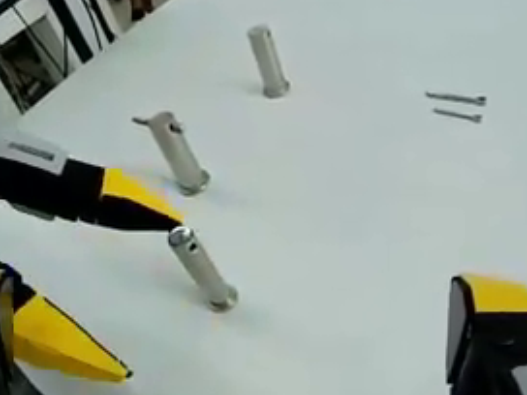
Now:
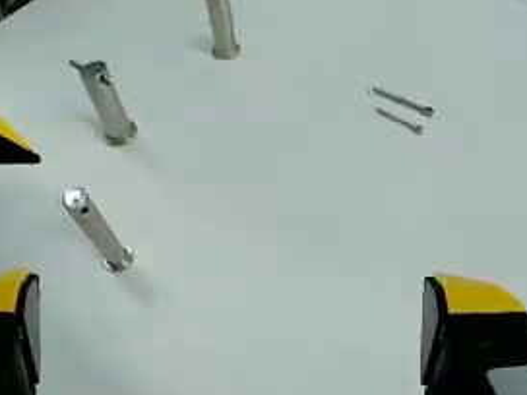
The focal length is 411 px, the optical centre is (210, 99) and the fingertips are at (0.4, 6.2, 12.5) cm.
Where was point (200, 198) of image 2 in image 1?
[290, 224]
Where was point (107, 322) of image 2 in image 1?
[218, 360]
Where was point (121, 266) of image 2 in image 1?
[226, 305]
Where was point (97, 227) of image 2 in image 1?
[202, 265]
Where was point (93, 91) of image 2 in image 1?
[164, 143]
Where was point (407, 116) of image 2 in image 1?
[463, 109]
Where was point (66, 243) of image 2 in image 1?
[166, 291]
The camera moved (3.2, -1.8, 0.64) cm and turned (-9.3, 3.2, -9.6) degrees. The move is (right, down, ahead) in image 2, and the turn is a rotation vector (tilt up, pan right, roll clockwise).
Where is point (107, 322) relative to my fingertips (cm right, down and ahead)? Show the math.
In image 1: (218, 360)
Lens distortion: too large to triangulate
Depth: about 19.2 cm
Right of the camera: about -5.5 cm
Down from the camera: about 12.0 cm
From the fingertips = (right, down, depth) - fingertips = (-5.5, 12.0, 19.2) - (0.4, 6.2, 12.5) = (-5.9, 5.8, 6.7) cm
If I closed now, would that point be between the fingertips? no
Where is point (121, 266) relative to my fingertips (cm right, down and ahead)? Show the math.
In image 1: (226, 305)
Lens distortion: too large to triangulate
Depth: about 21.9 cm
Right of the camera: about -5.1 cm
Down from the camera: about 9.6 cm
From the fingertips = (right, down, depth) - fingertips = (-5.1, 9.6, 21.9) - (0.4, 6.2, 12.5) = (-5.5, 3.4, 9.4) cm
If I closed now, would that point be between the fingertips? no
